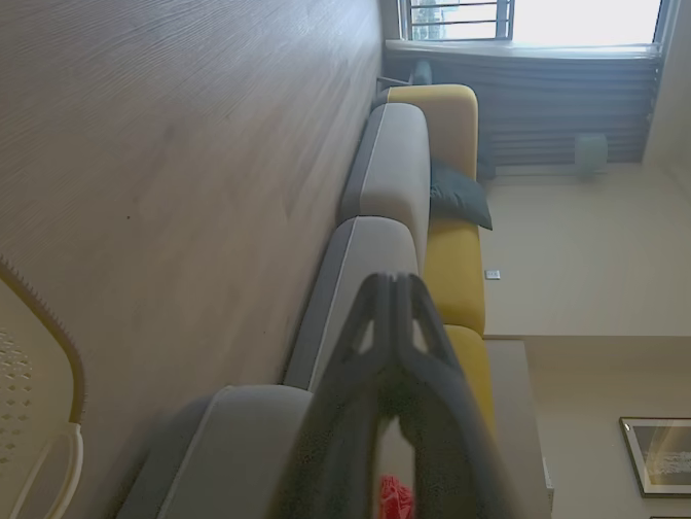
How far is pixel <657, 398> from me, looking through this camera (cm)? 271.7
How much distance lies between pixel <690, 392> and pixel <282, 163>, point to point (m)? 2.713
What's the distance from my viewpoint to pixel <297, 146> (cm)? 163.4
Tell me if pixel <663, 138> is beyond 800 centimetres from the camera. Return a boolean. False
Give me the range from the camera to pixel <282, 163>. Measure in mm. 1500
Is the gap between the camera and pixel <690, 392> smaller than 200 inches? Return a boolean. True
